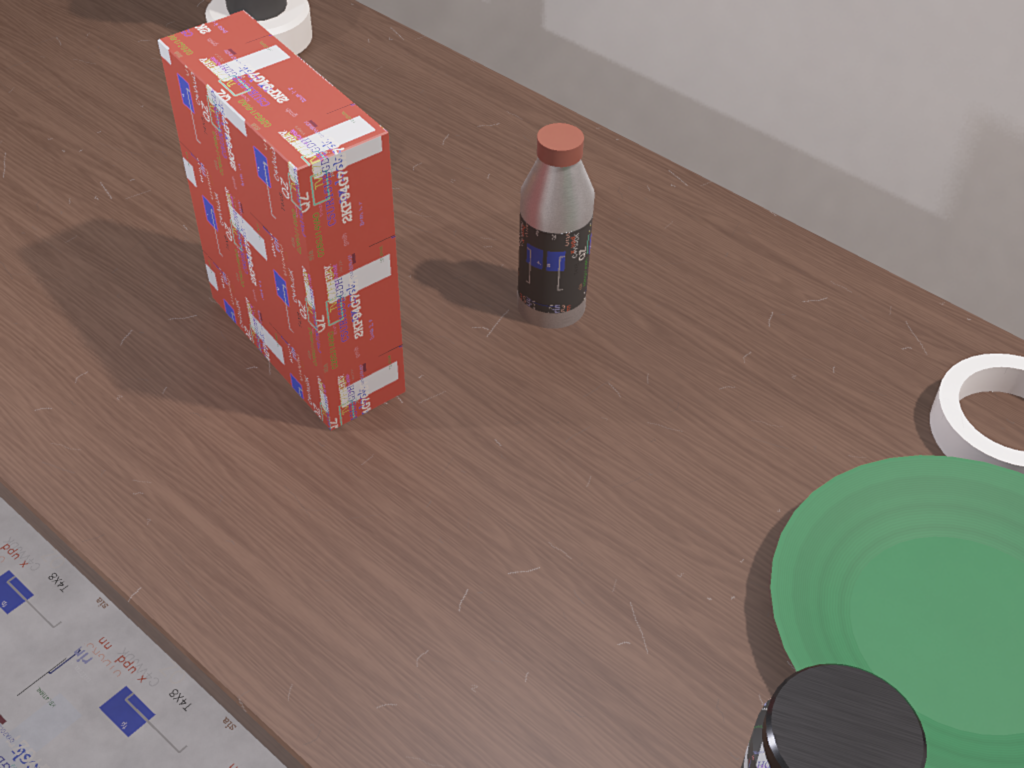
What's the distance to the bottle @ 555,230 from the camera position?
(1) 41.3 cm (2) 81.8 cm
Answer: 2
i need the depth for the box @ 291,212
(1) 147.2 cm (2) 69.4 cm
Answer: 2
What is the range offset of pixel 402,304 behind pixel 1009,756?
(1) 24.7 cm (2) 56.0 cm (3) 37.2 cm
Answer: 1
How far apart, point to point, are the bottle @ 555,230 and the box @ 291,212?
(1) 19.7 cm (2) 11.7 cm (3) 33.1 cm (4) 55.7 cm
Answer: 1
